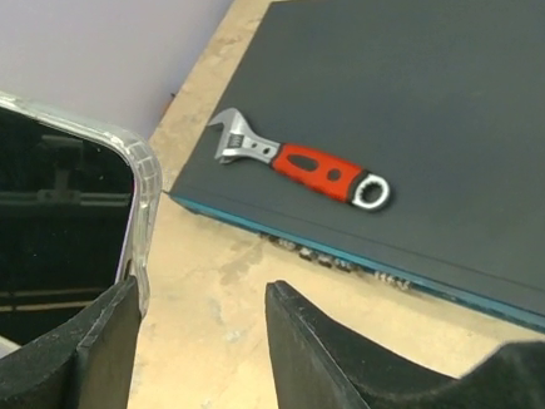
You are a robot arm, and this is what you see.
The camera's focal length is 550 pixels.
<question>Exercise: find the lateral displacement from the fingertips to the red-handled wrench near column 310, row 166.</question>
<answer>right: 3.8 inches</answer>
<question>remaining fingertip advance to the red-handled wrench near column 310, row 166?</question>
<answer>approximately 10.4 inches</answer>
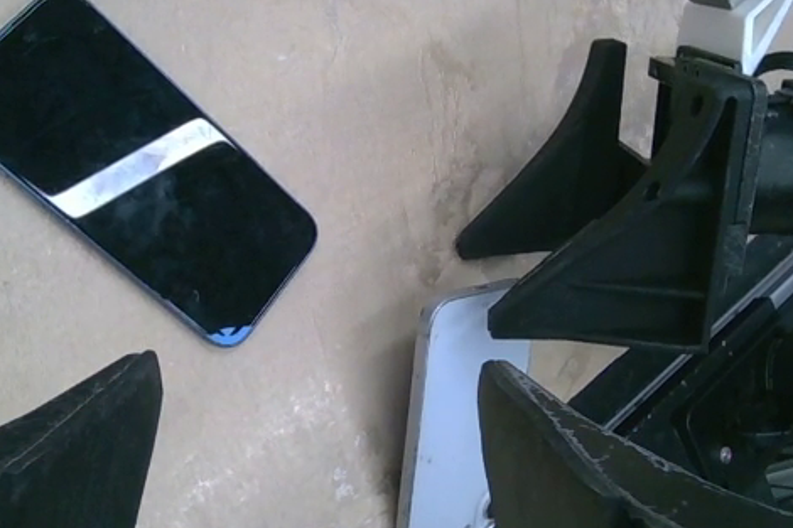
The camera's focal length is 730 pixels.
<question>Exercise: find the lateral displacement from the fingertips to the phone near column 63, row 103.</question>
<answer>left: 4.0 inches</answer>
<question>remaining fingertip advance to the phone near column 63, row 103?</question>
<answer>approximately 5.7 inches</answer>
